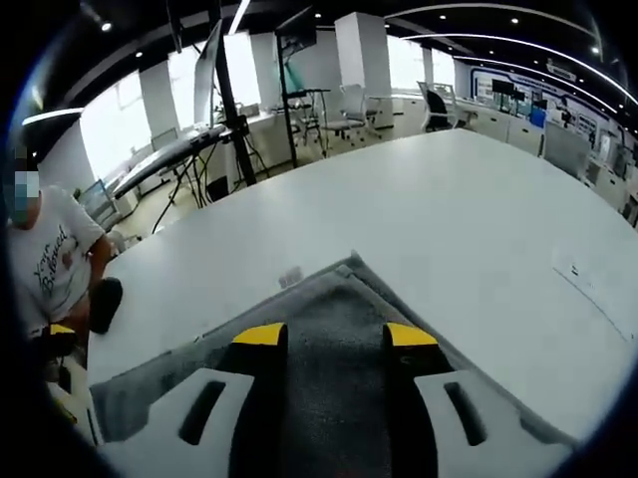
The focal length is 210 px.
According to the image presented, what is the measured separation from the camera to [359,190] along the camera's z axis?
0.306m

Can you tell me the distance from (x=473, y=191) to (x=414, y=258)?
192 mm

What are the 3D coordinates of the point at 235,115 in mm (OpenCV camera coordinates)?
(-253, -314, 460)

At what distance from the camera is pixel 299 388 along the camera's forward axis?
0.347ft

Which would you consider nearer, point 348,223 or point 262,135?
point 348,223

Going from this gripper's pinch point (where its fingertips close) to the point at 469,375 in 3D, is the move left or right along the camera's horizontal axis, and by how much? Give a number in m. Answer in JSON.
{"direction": "right", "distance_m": 0.040}

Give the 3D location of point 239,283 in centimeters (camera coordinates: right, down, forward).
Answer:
(-9.0, 5.1, 19.1)

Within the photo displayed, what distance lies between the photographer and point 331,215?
0.868 feet

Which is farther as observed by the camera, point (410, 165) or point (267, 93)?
point (267, 93)

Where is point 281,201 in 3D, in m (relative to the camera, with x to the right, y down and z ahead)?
(-0.073, -0.046, 0.309)

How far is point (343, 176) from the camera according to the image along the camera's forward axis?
35.4 centimetres

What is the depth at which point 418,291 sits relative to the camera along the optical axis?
0.162 m

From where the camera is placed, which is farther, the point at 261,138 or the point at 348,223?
the point at 261,138

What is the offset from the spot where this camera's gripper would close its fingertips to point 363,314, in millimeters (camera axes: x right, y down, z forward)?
(13, 5, 17)

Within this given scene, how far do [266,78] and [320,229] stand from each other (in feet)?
14.801

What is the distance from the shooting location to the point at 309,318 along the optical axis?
0.149 metres

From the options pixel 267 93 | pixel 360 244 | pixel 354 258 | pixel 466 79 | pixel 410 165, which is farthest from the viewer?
pixel 466 79

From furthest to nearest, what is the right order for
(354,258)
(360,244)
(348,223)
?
(348,223) > (360,244) > (354,258)

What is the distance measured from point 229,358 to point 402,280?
0.491ft

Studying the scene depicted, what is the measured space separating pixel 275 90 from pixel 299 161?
7.370 ft

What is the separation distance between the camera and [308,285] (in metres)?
0.174

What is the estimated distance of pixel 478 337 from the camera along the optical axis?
0.117 meters

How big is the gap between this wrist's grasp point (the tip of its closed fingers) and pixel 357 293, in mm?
34

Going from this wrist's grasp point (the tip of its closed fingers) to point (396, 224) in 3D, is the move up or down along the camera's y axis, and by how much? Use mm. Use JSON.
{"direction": "up", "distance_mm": 64}

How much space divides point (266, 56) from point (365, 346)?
4837 millimetres

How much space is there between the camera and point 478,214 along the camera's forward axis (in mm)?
231

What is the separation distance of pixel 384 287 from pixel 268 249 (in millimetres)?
131
